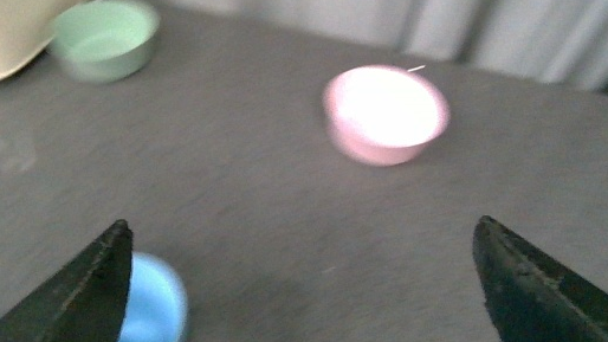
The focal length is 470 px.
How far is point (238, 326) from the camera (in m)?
0.36
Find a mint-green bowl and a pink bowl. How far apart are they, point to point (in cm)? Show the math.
Mint-green bowl: pixel (105, 39), depth ≈ 59.3 cm
Pink bowl: pixel (385, 110), depth ≈ 53.3 cm
Difference across the image ≈ 34.8 cm
Depth difference = 59.3 - 53.3 = 6.0 cm
Straight-line distance = √(difference across the image² + depth difference²) = √(34.8² + 6.0²) = 35.3 cm
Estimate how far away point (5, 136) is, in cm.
48.1
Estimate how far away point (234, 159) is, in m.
0.48
